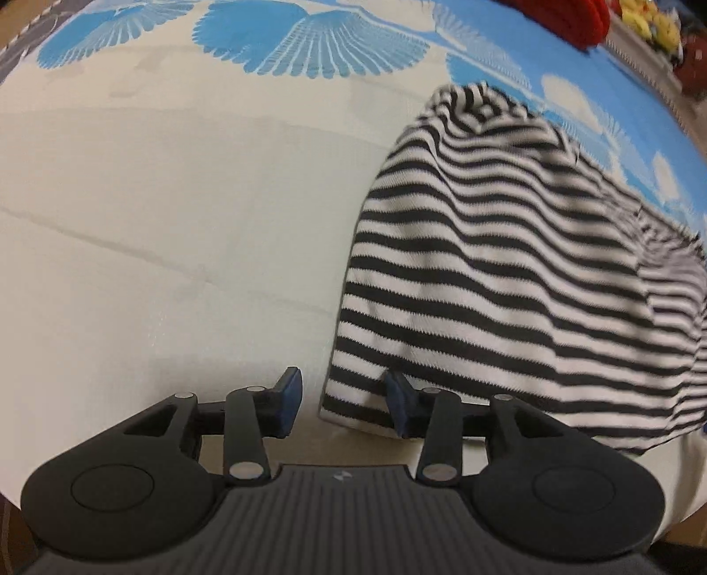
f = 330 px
### How far into the scene is the spot at x=508, y=50, counting from the camera? Answer in a sentence.
It's 0.356 meters away.

### Estimate the camera's range to the spot at x=315, y=231. Answer in a sentence.
I'd say 0.202 meters.

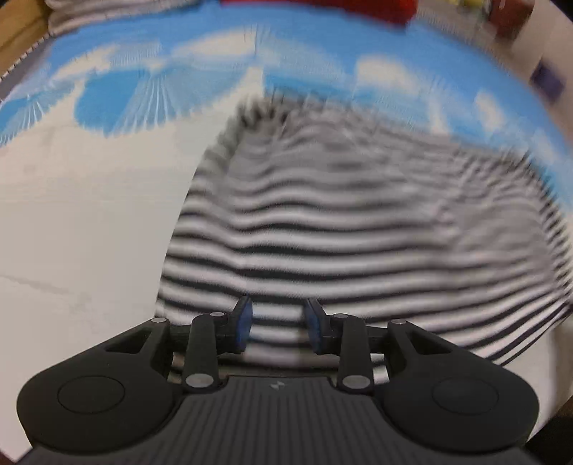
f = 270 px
### How far into the scene is the spot at x=140, y=431, counting from the camera? Answer in a sentence.
It's 0.038 meters away.

### Estimate the camera's range to the spot at x=209, y=145. Answer in a sentence.
I'd say 0.259 meters.

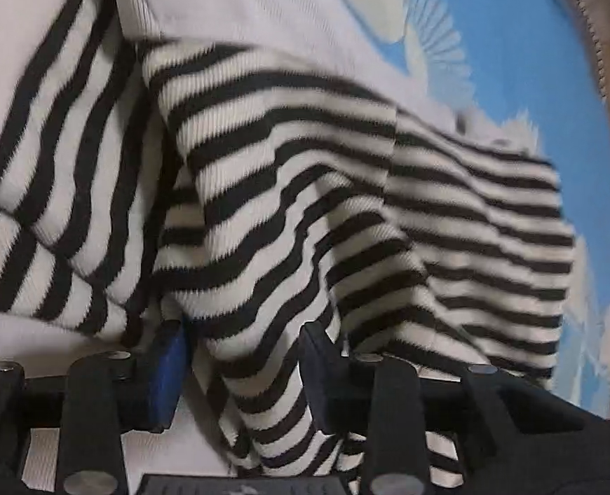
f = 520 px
### How far into the scene is the spot at x=99, y=421, counting from the camera? Answer in a sentence.
It's 0.075 meters away.

### Estimate the camera's range to the spot at x=26, y=85. Answer in a sentence.
I'd say 0.147 meters.

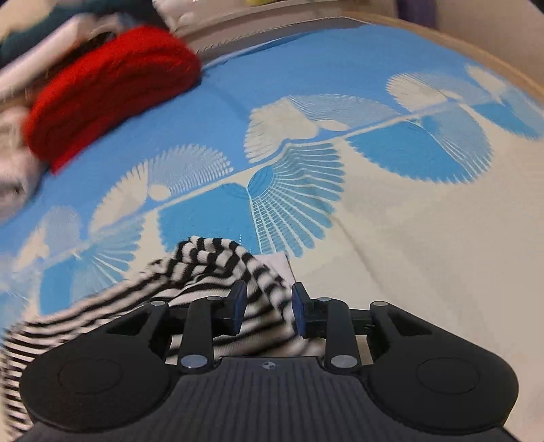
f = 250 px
### How far into the scene is the spot at x=237, y=227, counting from the camera? Answer in a sentence.
It's 0.293 meters away.

### Estimate the camera's range to the spot at x=430, y=243. Answer in a sentence.
I'd say 0.221 meters.

